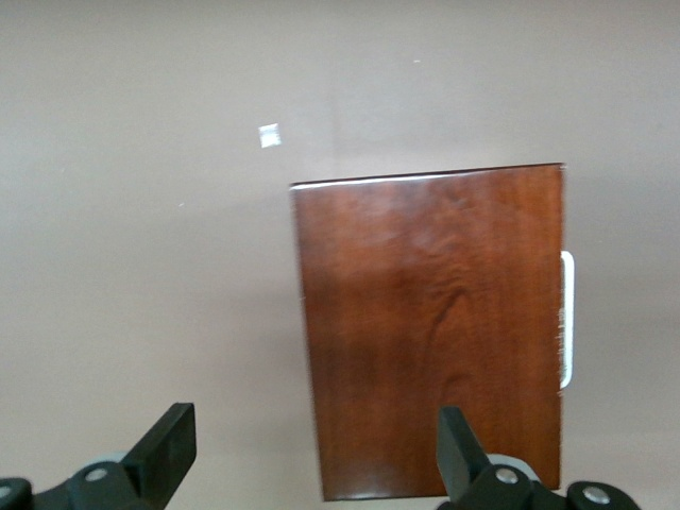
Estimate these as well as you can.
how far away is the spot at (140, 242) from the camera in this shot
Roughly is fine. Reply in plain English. Looking through the camera, the spot at (140, 242) is about 62 cm away.
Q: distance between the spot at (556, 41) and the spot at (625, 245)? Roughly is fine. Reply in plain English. The straight-line distance between the spot at (556, 41) and the spot at (625, 245) is 30 cm.
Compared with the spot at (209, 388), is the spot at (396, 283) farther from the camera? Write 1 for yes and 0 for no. 0
